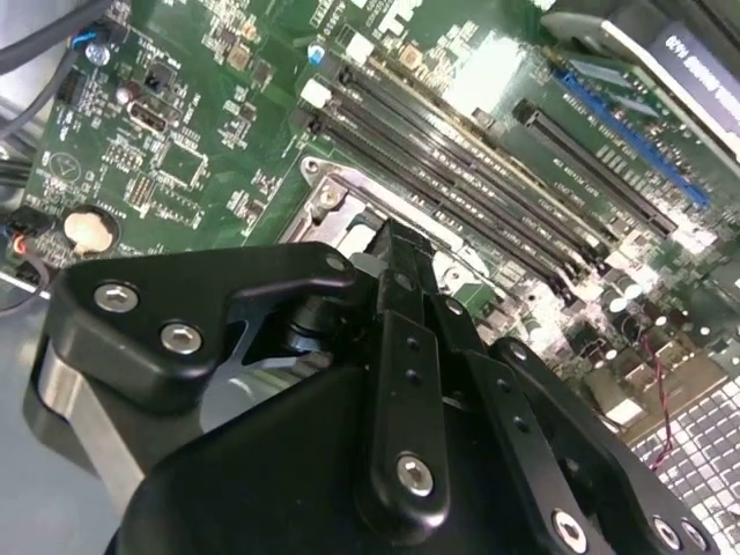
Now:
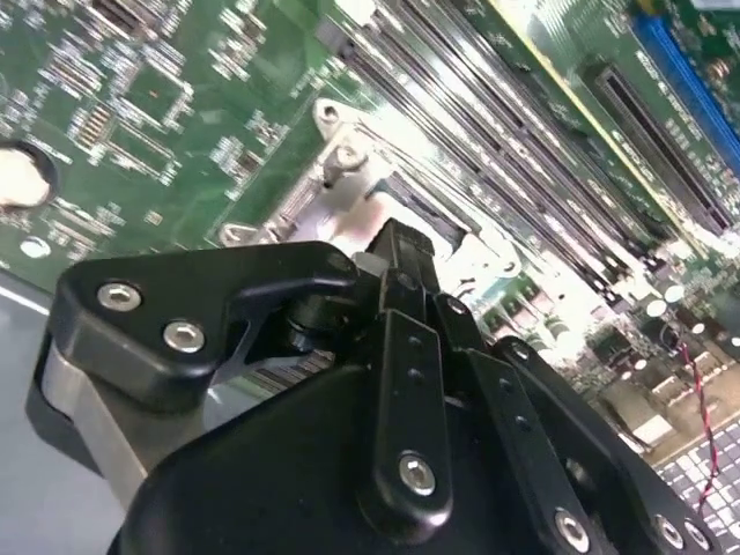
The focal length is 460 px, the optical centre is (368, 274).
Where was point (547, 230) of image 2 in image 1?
[507, 244]
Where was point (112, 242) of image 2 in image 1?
hidden
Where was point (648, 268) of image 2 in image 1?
[598, 272]
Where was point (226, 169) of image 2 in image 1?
[238, 214]
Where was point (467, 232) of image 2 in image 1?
[437, 250]
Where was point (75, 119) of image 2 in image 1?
[128, 187]
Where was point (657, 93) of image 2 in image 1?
[587, 126]
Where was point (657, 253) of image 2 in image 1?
[609, 258]
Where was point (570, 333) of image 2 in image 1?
[542, 329]
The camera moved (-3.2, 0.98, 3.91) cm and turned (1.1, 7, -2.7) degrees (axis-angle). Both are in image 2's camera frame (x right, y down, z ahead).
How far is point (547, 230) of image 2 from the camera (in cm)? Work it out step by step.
Match in image 1: (507, 244)
Lens distortion: small
Without the rotation = (507, 244) rotated by (-1.1, -7, 2.7) degrees = (448, 259)
Shift in x = 448 - 547 = -99 px
Pixels from centre = 448 - 368 = 80 px
Depth = (focal length * move right - pixels from centre * move ahead) / shift = (460 * (-3.2) - 80 * 3.91) / (-99) = (-1472 - 312.8) / (-99) = -1784.8 / (-99) = 18.0 cm
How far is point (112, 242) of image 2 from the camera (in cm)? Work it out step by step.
Match in image 1: hidden, so can't triangulate
Depth ≈ 16.7 cm
